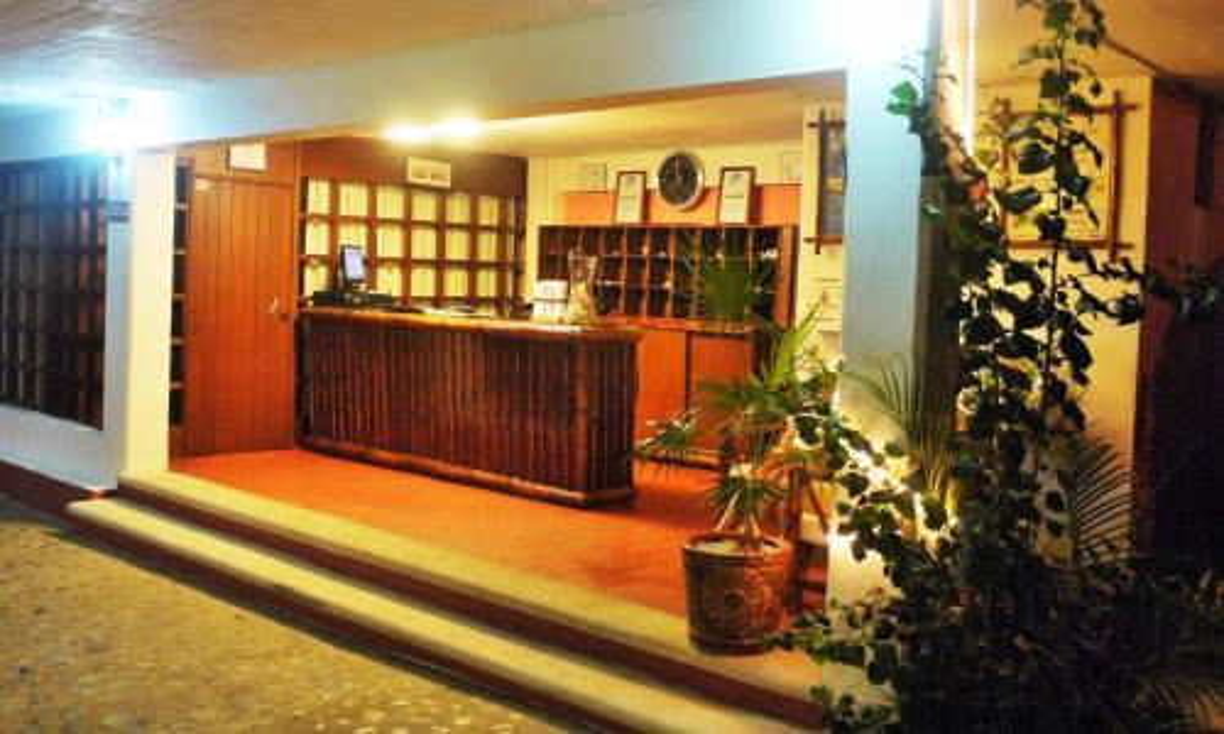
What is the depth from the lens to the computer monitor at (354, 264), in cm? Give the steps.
Opposite edges: (352, 244), (353, 290)
Physical span across the line of sight ≈ 33.4 cm
Span in pixels = √((353 − 352)² + (290 − 244)²) = 46 px
Focal length ≈ 1170 px
Depth = focal length × physical span ÷ span in pixels = 1170 × 33.4 ÷ 46 = 849.5 cm
